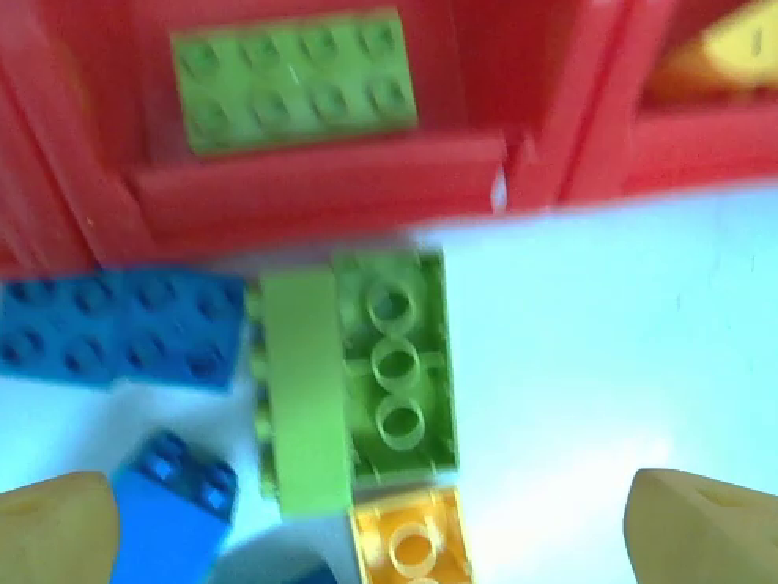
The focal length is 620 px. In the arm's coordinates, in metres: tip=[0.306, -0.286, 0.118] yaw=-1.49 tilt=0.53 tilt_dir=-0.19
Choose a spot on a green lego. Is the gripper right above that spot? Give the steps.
Green lego: at (301, 427)
Spot straight below the gripper: (329, 423)
Gap right in the picture: about -0.007 m
Gap up in the picture: about -0.001 m
Picture right, in the arm's axes = (cos(yaw), sin(yaw)) = (cos(-1.49), sin(-1.49)) = (0.081, -0.997)
Picture up, in the arm's axes = (-sin(yaw), cos(yaw)) = (0.997, 0.081)
Move = gap right * picture right + gap up * picture up = -0.007 * (0.081, -0.997) + (-0.001) * (0.997, 0.081) = (-0.002, 0.007) m
Target = tip + move = (0.306, -0.286) + (-0.002, 0.007) = (0.304, -0.279) m
Length of the move = sqrt((-0.002)^2 + 0.007^2) = 0.007 m
Lined up (within 0.02 m)? 0.007 < 0.02, so yes
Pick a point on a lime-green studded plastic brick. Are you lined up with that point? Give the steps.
Lime-green studded plastic brick: at (322, 77)
Spot straight below the gripper: (329, 423)
Gap right in the picture: about -0.001 m
Gap up in the picture: about 0.092 m
Picture right, in the arm's axes = (cos(yaw), sin(yaw)) = (cos(-1.49), sin(-1.49)) = (0.081, -0.997)
Picture up, in the arm's axes = (-sin(yaw), cos(yaw)) = (0.997, 0.081)
Move = gap right * picture right + gap up * picture up = -0.001 * (0.081, -0.997) + 0.092 * (0.997, 0.081) = (0.092, 0.008) m
Target = tip + move = (0.306, -0.286) + (0.092, 0.008) = (0.398, -0.278) m
Length of the move = sqrt(0.092^2 + 0.008^2) = 0.092 m
Lined up (within 0.02 m)? 0.092 >= 0.02, so no
